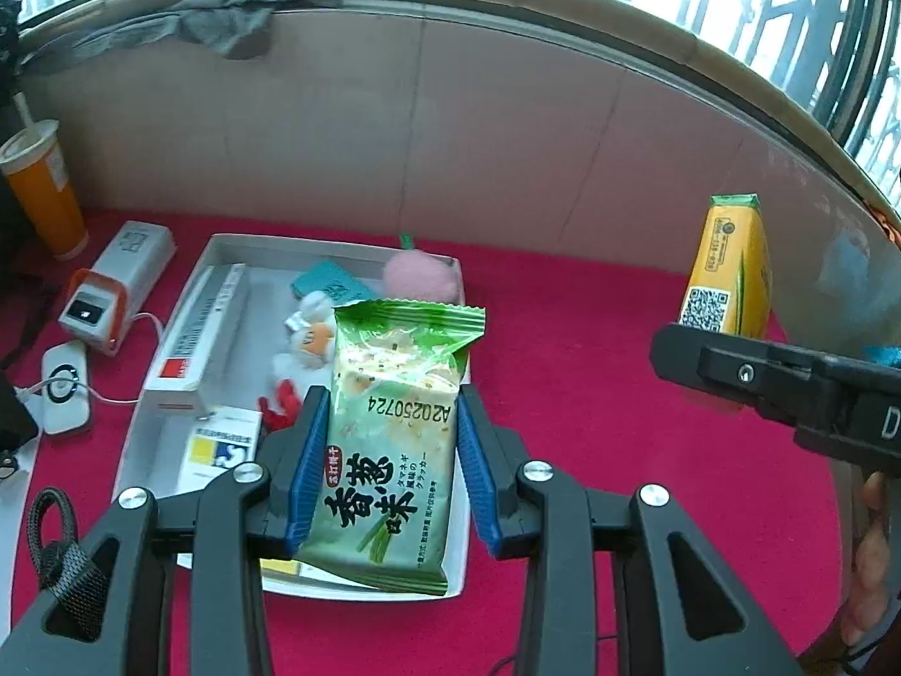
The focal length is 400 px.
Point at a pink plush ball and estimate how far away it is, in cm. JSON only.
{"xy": [419, 275], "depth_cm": 35.8}
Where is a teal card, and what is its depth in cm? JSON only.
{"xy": [332, 281], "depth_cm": 36.7}
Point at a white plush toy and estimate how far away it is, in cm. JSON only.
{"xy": [306, 343], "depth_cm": 28.0}
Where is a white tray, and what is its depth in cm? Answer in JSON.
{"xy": [332, 246], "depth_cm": 39.0}
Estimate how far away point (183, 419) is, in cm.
29.2
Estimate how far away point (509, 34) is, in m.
0.285
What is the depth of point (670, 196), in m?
0.385
